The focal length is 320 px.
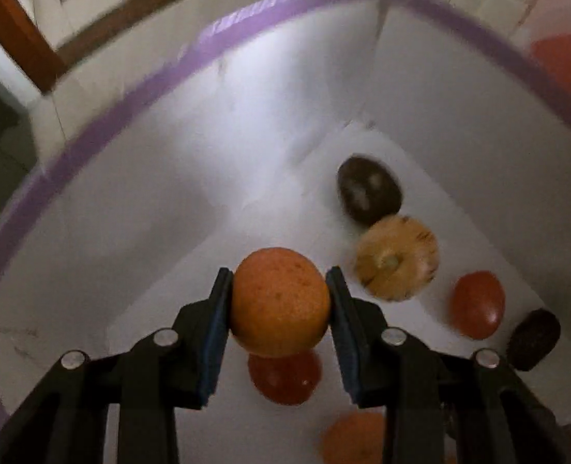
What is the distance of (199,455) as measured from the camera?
0.493 ft

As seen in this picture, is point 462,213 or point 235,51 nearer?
point 235,51

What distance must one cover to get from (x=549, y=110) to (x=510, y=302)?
0.125 m

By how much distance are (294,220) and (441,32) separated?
0.127 metres

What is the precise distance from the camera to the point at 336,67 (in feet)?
0.466

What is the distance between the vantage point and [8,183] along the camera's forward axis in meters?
0.752

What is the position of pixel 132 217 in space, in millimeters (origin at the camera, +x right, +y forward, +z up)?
(-66, 127, 5)

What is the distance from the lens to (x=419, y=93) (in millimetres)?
144

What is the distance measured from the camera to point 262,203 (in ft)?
0.620

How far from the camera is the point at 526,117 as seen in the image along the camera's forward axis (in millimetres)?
101

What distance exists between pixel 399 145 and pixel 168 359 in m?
0.180

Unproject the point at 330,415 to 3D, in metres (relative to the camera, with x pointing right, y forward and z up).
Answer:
(0.025, 0.155, -0.102)

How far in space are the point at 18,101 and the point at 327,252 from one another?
126.9 centimetres

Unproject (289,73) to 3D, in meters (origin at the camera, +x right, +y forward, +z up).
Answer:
(0.002, 0.128, 0.070)

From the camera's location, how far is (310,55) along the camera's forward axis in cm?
12.6

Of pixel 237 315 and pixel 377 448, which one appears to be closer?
pixel 237 315

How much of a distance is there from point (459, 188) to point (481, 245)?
0.040 m

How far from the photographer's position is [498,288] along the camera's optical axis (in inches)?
5.63

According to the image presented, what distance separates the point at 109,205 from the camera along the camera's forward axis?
112mm

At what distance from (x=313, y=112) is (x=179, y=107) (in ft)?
0.267

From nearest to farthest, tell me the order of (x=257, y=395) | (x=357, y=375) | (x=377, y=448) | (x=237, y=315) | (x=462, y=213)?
(x=357, y=375) → (x=237, y=315) → (x=377, y=448) → (x=257, y=395) → (x=462, y=213)

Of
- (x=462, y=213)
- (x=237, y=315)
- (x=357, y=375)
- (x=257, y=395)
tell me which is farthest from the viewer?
(x=462, y=213)

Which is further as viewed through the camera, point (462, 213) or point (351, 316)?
point (462, 213)
